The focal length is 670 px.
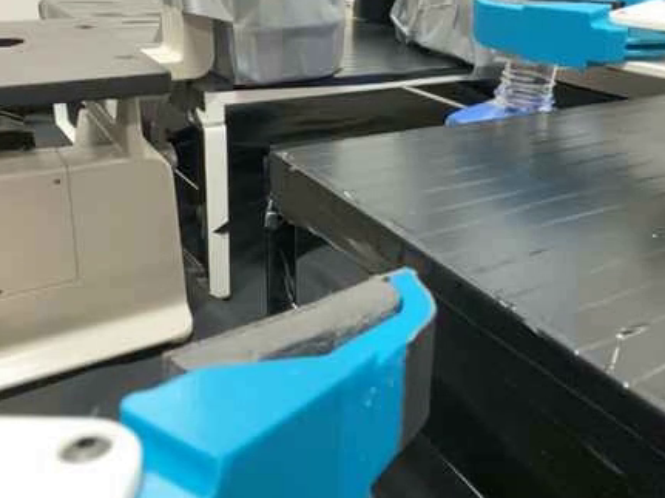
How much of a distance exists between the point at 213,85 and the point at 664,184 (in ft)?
0.878

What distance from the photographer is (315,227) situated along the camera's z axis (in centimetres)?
30.1

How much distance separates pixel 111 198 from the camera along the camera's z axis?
15.81 inches

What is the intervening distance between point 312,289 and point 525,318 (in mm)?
322

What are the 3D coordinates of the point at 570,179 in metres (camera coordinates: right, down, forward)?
(0.106, -0.031, 0.302)

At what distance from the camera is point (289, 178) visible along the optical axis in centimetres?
31.1

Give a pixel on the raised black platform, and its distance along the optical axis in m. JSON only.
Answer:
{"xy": [610, 233], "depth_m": 0.252}

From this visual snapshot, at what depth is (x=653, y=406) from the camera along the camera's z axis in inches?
6.55

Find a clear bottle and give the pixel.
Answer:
[526, 85]

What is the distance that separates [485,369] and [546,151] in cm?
15.7

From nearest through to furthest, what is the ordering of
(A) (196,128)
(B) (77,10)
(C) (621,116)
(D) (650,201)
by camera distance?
1. (D) (650,201)
2. (C) (621,116)
3. (A) (196,128)
4. (B) (77,10)

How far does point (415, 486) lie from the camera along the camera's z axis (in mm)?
316

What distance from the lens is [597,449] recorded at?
18.4 centimetres

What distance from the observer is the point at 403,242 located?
244 millimetres

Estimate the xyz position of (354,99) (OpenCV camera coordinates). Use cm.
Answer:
(2.8, -19.7, 87.0)

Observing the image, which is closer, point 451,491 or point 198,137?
point 451,491

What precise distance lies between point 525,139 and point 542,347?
0.609 ft

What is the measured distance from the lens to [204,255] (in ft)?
1.609

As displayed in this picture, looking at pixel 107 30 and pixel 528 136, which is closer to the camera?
pixel 528 136
